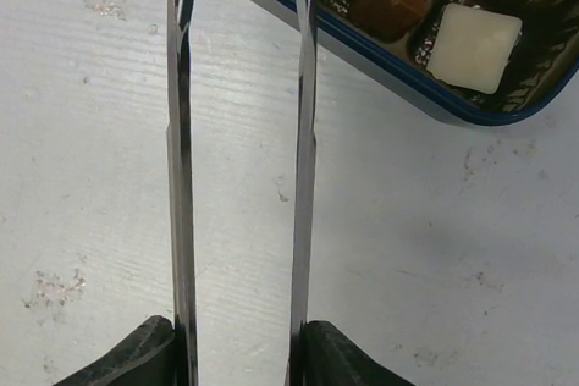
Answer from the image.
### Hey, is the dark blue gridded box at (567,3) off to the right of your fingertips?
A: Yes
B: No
A: Yes

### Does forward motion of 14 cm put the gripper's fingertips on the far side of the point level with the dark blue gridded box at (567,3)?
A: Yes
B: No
A: Yes

